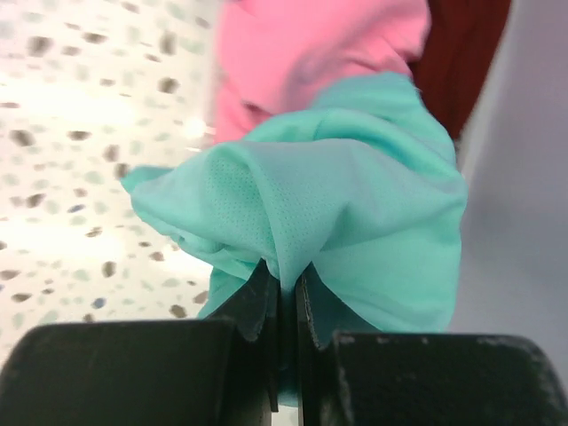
Looking at this photo, what's the depth of the point at (366, 73)? In centimeters, please.
28.7

Please report how much more distance separates the camera from the point at (65, 117) than from the point at (272, 196). In centimeters, please.
28.2

If you measured from the camera, how much farther would the point at (23, 244) be than the point at (371, 272)? In centimeters, please.
24.9

Is the gap between the camera and the point at (136, 130) smaller than 20 centimeters?
no

